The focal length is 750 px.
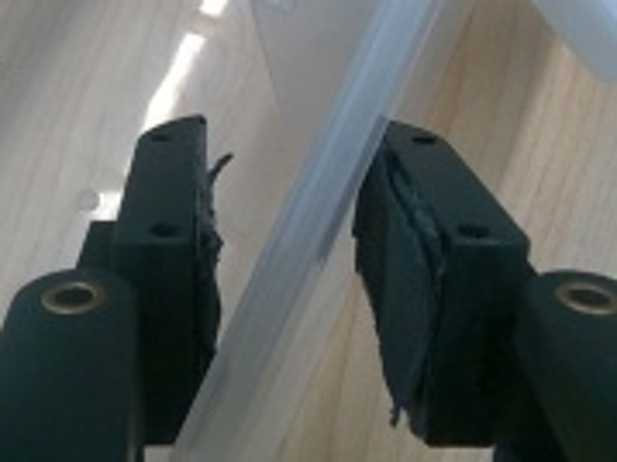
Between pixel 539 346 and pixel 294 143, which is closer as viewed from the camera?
pixel 539 346

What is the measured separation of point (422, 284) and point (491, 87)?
0.12 meters

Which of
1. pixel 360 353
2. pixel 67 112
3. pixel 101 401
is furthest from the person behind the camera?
pixel 67 112

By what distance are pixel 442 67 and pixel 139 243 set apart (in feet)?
0.43

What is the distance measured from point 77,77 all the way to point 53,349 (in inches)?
5.87

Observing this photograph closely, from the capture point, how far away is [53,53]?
20.3cm

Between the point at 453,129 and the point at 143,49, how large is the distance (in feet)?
0.28

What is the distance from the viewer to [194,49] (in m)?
0.20

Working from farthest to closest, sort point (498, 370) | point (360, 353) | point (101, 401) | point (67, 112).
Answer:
point (67, 112) → point (360, 353) → point (498, 370) → point (101, 401)

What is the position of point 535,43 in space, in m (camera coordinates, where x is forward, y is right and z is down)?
(0.194, 0.057, -0.048)

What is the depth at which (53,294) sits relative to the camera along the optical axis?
76 millimetres

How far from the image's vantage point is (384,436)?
0.556 ft

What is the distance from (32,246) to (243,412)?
120 mm

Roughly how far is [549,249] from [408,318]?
10.1 centimetres

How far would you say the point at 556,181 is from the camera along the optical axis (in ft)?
0.60

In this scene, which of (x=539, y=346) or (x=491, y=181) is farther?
(x=491, y=181)

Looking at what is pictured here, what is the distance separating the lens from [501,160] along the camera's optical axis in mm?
186

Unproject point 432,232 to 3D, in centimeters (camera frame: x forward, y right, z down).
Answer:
(8.4, 1.3, 0.0)

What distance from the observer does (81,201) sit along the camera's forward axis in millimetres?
190

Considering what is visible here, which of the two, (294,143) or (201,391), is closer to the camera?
(201,391)

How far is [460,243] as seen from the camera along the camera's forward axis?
79 mm

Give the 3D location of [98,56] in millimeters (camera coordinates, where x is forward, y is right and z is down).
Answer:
(202, -59, -49)

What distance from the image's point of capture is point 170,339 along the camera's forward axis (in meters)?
0.08
